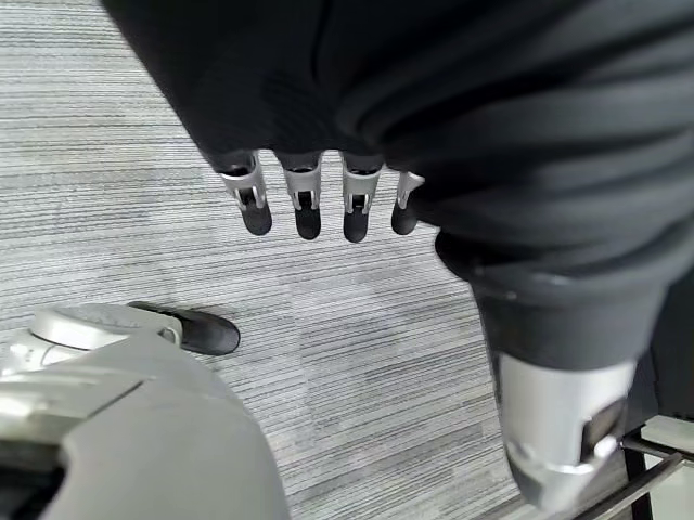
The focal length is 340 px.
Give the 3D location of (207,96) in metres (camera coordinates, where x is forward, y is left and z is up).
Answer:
(0.069, 0.030, 0.037)

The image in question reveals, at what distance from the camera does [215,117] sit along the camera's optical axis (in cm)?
7.6

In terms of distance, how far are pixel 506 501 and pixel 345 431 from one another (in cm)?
43.8

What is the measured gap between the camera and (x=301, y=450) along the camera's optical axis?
2.016 ft

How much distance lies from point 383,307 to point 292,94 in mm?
639

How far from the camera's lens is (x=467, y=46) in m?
0.04

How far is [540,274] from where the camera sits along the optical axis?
0.06m

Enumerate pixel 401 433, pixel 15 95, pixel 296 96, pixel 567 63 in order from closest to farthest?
pixel 567 63 < pixel 296 96 < pixel 15 95 < pixel 401 433

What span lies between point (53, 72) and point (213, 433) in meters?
0.69

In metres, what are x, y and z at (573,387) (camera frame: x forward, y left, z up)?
(0.075, -0.048, -0.024)

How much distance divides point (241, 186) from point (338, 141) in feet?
0.21

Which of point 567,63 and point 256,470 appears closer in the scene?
point 567,63

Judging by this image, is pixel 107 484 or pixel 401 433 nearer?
pixel 107 484

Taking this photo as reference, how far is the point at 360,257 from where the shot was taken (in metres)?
0.68

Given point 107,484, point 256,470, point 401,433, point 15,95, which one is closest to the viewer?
point 107,484

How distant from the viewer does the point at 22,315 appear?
0.49 meters

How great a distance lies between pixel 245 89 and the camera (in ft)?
0.21

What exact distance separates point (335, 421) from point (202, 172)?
51.0cm

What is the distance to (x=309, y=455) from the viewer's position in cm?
61.9

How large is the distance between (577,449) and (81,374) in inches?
6.80

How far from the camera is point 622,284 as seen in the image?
0.179 feet

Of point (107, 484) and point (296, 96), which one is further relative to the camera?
point (107, 484)

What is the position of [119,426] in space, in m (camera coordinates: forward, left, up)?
(0.107, 0.074, -0.046)
